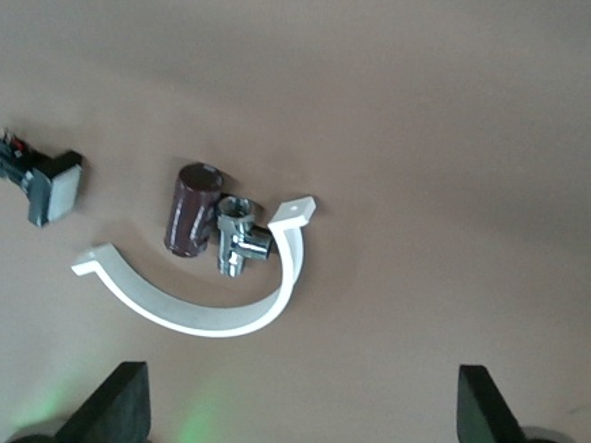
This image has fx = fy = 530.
1. To tow the dark red cylinder located at x=191, y=209 over to the grey-capped switch, which way should the robot drag it, left or right?
[A] right
[B] left
B
2. The arm sets a ruler down so it separates the grey-capped switch from the dark red cylinder located at x=191, y=209. Which side of the ruler is the dark red cylinder located at x=191, y=209 on in the image, right or left?
[A] right
[B] left
A
